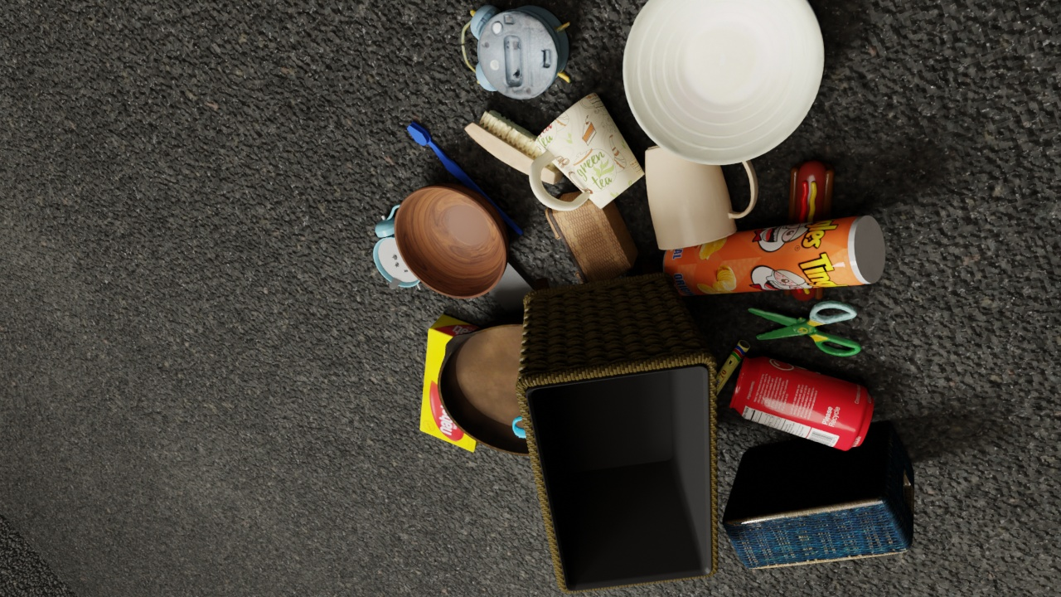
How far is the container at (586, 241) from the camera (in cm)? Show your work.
Edges: (580, 207), (616, 278)
Physical size parallel to the image plane ≈ 9.0 cm
Size in pixels = √((616 - 580)² + (278 - 207)²) = 80 px
Focal length ≈ 760 px
Distance from the camera = focal length × physical size / size in pixels = 760 × 9.0 / 80 = 85.5 cm
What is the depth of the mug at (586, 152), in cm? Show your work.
Edges: (532, 190), (622, 135)
Physical size parallel to the image plane ≈ 10.9 cm
Size in pixels = √((622 - 532)² + (190 - 135)²) = 105 px
Distance from the camera = focal length × physical size / size in pixels = 760 × 10.9 / 105 = 78.9 cm
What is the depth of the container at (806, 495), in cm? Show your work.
Edges: (726, 502), (914, 501)
Physical size parallel to the image plane ≈ 21.4 cm
Size in pixels = √((914 - 726)² + (502 - 501)²) = 188 px
Distance from the camera = focal length × physical size / size in pixels = 760 × 21.4 / 188 = 86.5 cm
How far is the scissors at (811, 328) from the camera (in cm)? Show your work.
Edges: (758, 315), (853, 307)
Physical size parallel to the image plane ≈ 10.4 cm
Size in pixels = √((853 - 758)² + (315 - 307)²) = 95 px
Distance from the camera = focal length × physical size / size in pixels = 760 × 10.4 / 95 = 83.2 cm
